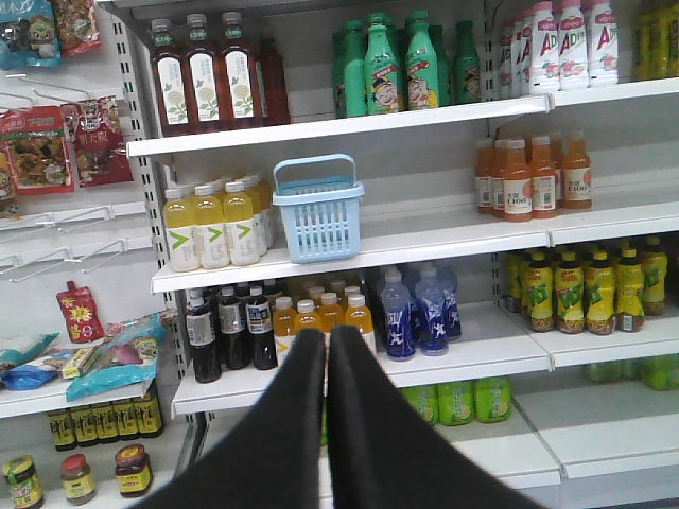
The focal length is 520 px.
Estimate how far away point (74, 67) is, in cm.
135.9
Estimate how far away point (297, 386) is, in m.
0.089
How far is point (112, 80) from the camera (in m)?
1.373
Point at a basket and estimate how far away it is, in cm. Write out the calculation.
Pixel: (319, 210)
Edge pixels: (280, 213), (359, 204)
Size in pixels = sqrt((359 - 280)^2 + (213 - 204)^2) = 80 px
Actual size: about 16.4 cm
Depth = focal length * actual size / size in pixels = 520 * 16.4 / 80 = 106.6 cm
